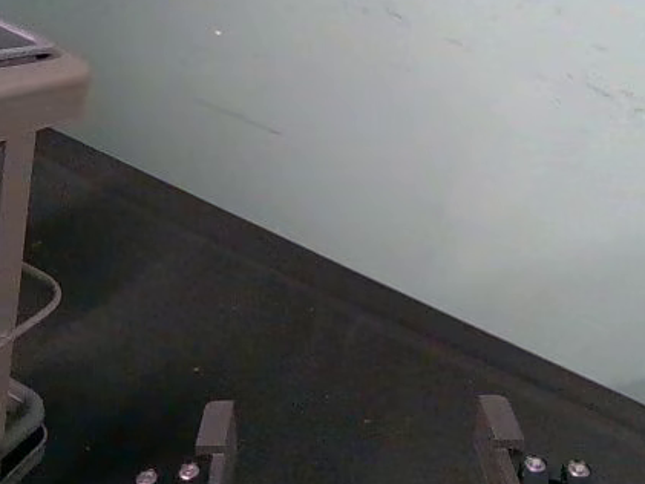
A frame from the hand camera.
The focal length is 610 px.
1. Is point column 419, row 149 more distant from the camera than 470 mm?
yep
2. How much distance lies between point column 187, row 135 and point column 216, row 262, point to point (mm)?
427
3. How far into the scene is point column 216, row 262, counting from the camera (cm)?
38.9
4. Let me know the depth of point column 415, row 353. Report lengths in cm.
37.8
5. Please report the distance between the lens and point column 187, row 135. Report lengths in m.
0.774
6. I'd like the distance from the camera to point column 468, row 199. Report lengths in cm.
70.2
